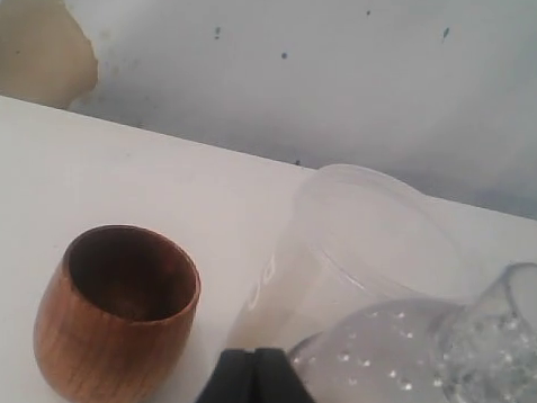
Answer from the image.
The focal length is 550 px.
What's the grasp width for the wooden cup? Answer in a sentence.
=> My estimate is 7.0 cm.
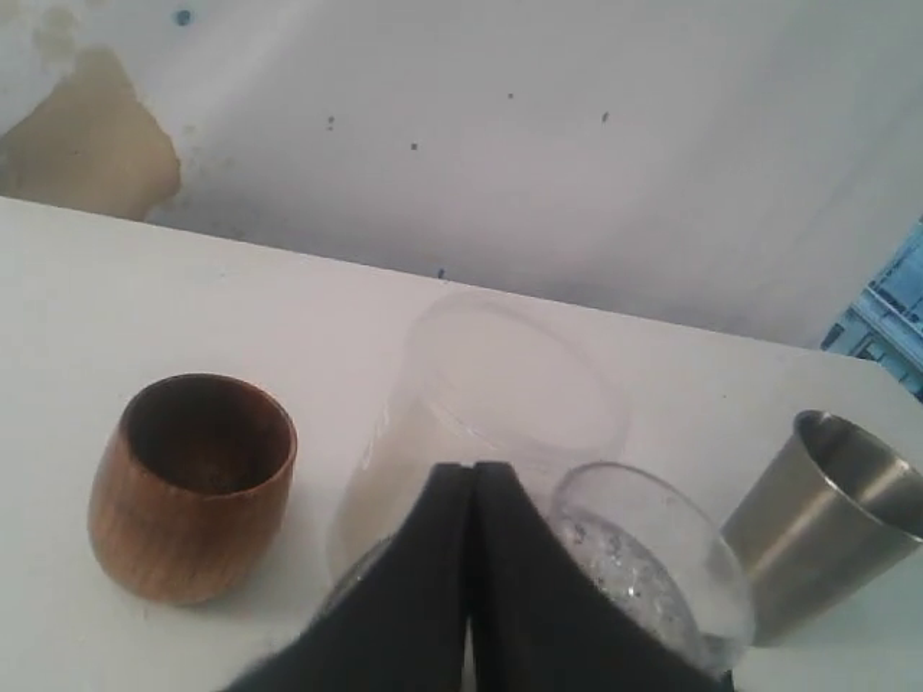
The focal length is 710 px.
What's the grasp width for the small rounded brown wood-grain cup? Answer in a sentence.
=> My estimate is 7.1 cm.
